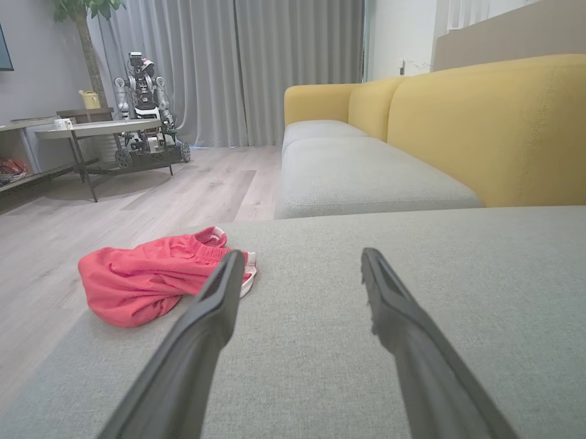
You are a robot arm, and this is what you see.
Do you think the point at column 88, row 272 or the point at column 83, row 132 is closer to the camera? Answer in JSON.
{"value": "point at column 88, row 272"}
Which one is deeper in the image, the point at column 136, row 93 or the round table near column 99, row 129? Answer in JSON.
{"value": "point at column 136, row 93"}
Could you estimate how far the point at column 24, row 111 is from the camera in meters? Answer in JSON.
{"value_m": 2.4}
